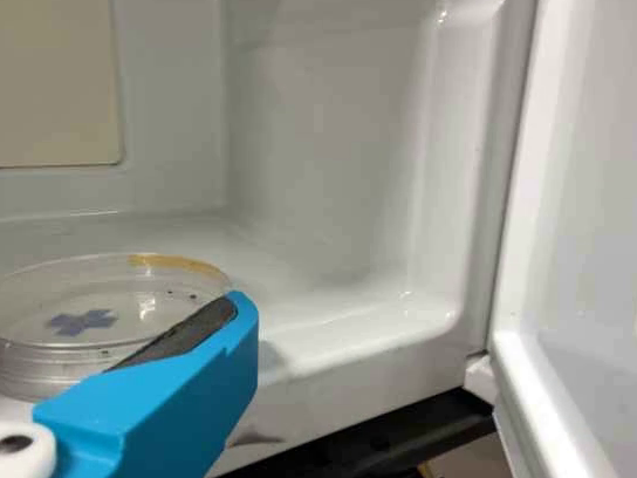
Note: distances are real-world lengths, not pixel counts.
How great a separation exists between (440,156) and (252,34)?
0.18m

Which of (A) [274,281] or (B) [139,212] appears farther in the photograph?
(B) [139,212]

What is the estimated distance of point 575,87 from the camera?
16.8 centimetres

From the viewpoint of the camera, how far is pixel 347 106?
0.28 m

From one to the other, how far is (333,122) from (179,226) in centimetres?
14.4

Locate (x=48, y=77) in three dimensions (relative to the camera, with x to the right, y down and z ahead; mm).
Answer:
(-172, -103, 341)

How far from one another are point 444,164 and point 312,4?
0.13 metres

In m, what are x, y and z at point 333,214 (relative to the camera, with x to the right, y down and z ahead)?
(0.008, -0.014, 0.303)

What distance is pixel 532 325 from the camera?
0.632 feet

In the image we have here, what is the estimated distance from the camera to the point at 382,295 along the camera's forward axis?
0.868 ft

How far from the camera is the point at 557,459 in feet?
0.46

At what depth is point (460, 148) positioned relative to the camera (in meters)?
0.22

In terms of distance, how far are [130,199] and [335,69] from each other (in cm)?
19.1

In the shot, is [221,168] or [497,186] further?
[221,168]

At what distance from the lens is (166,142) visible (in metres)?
0.39

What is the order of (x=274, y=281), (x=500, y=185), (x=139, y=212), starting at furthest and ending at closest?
(x=139, y=212) → (x=274, y=281) → (x=500, y=185)

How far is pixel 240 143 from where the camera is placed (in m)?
0.39
